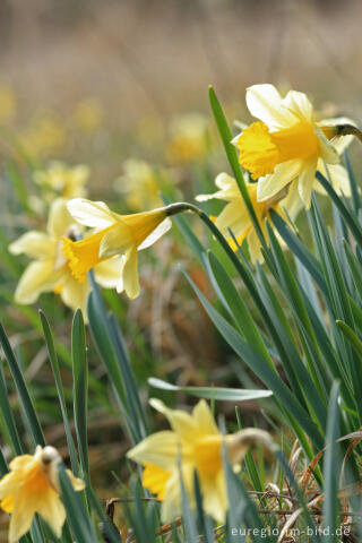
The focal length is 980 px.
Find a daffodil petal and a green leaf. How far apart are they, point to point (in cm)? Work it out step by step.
Daffodil petal: pixel (268, 106), depth ≈ 48.1 cm
Green leaf: pixel (80, 388), depth ≈ 47.5 cm
Difference in the image plane ≈ 16.5 cm
Depth difference = 48.1 - 47.5 = 0.6 cm
Total distance = √(difference in the image plane² + depth difference²) = √(16.5² + 0.6²) = 16.5 cm
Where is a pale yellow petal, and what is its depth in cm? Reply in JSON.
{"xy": [157, 450], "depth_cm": 37.8}
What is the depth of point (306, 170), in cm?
48.0
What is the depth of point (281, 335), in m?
0.487
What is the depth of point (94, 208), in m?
0.481
